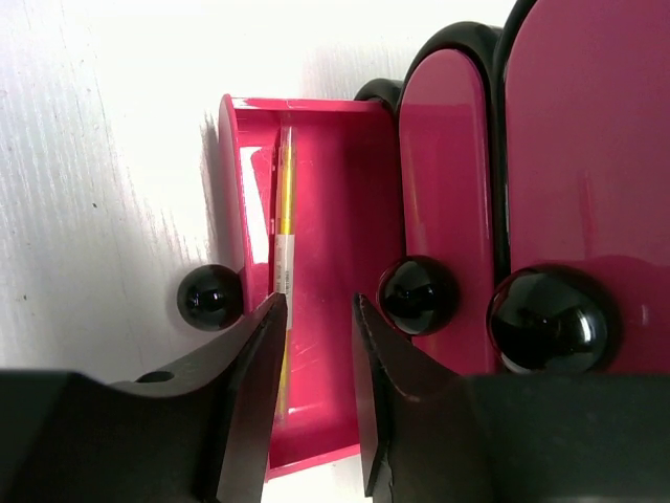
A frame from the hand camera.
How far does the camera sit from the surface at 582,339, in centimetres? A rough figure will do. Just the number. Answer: 9
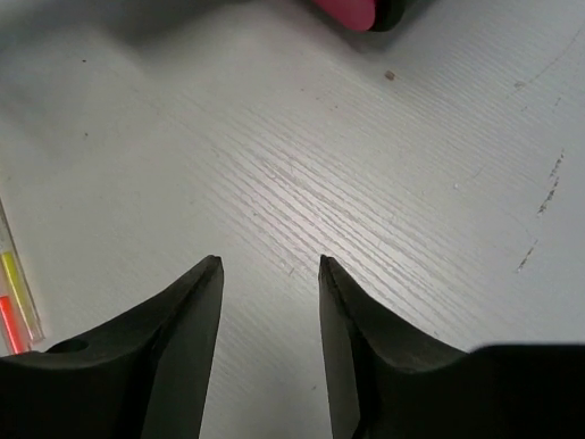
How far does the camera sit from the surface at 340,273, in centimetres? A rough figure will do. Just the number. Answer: 13
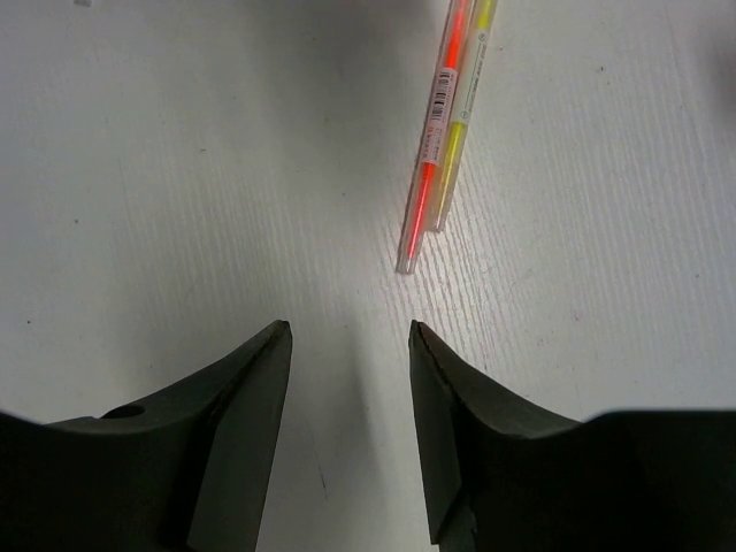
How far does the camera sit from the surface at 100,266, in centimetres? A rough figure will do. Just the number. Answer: 22
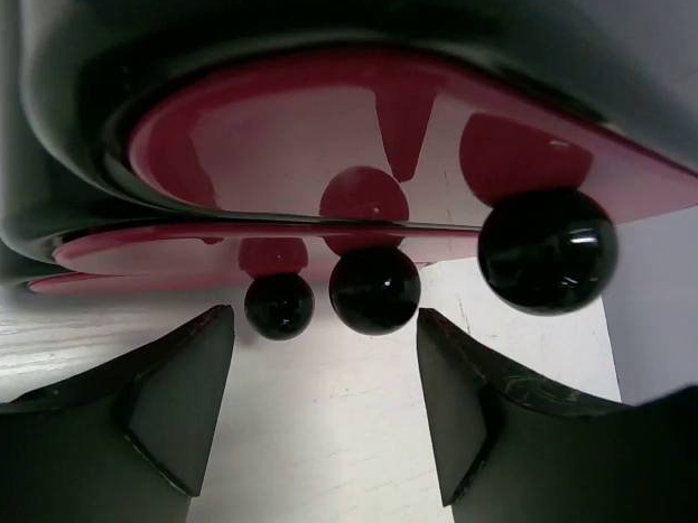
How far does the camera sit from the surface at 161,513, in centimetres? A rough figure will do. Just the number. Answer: 9
